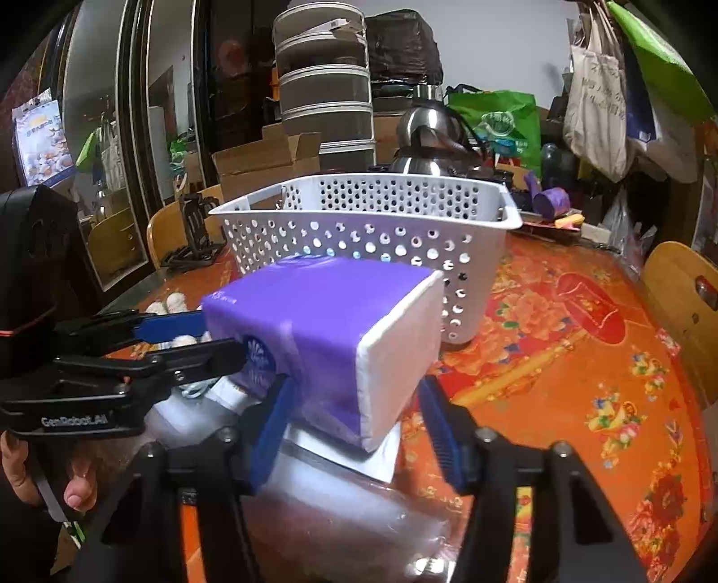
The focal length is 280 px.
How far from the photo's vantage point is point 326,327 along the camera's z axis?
0.111 m

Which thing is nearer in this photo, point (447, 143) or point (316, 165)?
point (447, 143)

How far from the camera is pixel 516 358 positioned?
0.726 ft

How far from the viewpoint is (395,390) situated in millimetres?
126

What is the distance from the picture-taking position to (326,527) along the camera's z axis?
0.110m

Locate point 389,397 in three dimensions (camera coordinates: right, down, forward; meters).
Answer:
(0.015, 0.041, 0.122)

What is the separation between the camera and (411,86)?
0.746m

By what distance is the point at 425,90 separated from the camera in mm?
363

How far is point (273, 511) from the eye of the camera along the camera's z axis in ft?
0.390

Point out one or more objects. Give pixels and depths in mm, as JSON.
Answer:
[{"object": "pack", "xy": [323, 314], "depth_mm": 120}]

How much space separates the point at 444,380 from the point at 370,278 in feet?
0.386

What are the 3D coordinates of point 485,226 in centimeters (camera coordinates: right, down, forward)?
(8.1, -5.1, 15.6)

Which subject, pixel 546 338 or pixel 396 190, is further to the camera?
pixel 396 190

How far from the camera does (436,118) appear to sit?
368 mm

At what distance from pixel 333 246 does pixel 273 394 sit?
141mm

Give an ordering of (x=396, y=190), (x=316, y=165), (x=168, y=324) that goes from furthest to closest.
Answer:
(x=316, y=165), (x=396, y=190), (x=168, y=324)

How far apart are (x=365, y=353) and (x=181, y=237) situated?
0.671m

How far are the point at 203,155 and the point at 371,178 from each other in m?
0.819
